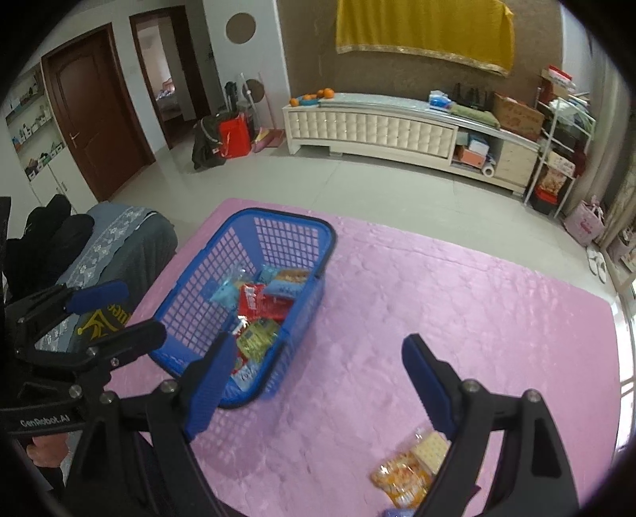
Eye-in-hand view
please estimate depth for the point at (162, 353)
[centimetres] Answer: Somewhere near 20.8 centimetres.
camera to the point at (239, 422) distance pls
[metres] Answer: Maybe 0.247 metres.
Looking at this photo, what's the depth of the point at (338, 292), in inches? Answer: Roughly 13.8 inches.
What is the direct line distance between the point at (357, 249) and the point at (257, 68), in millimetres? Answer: Around 1622 millimetres, point to point.
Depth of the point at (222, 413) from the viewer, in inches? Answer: It's 10.0 inches away.
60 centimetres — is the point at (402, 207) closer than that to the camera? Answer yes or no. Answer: no
